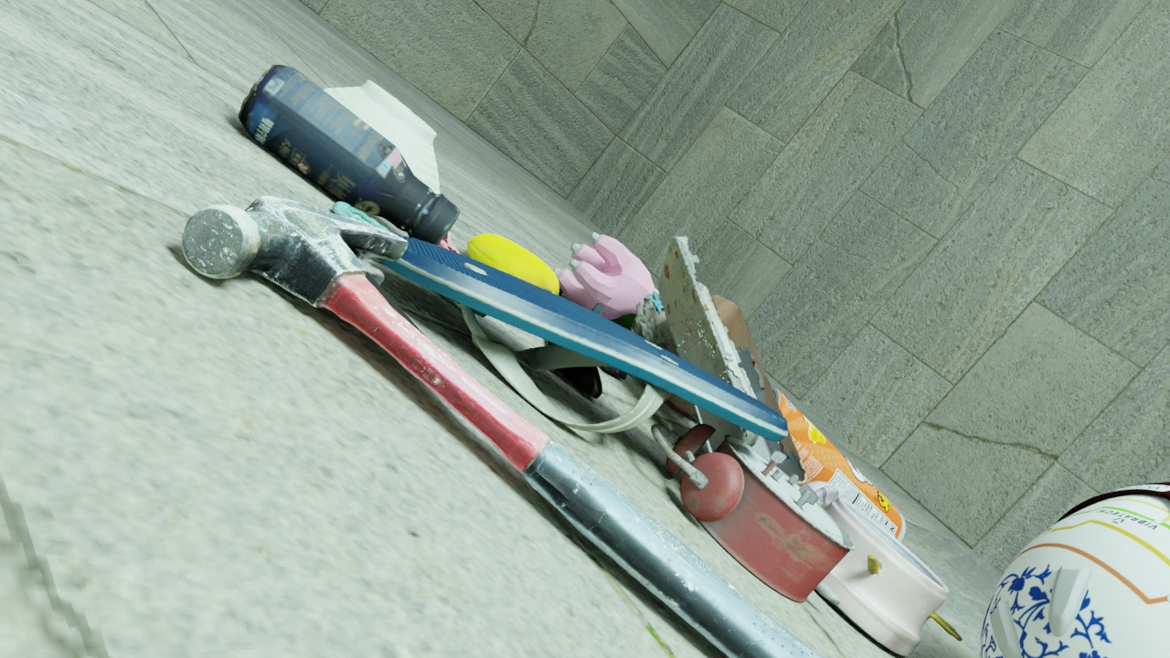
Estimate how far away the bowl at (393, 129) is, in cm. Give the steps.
Edge pixels: (329, 87), (440, 192)
Actual span parallel to the image plane ≈ 13.6 cm
Span in pixels = √((440 − 329)² + (192 − 87)²) = 153 px
Focal length ≈ 840 px
Depth = focal length × actual span ÷ span in pixels = 840 × 13.6 ÷ 153 = 74.7 cm
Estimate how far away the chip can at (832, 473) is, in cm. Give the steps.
Edge pixels: (776, 400), (906, 529)
Actual span parallel to the image plane ≈ 17.9 cm
Span in pixels = √((906 − 776)² + (529 − 400)²) = 183 px
Depth = focal length × actual span ÷ span in pixels = 840 × 17.9 ÷ 183 = 82.2 cm
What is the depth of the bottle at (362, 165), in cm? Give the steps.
Edge pixels: (252, 87), (450, 229)
Actual span parallel to the image plane ≈ 17.3 cm
Span in pixels = √((450 − 252)² + (229 − 87)²) = 244 px
Depth = focal length × actual span ÷ span in pixels = 840 × 17.3 ÷ 244 = 59.6 cm
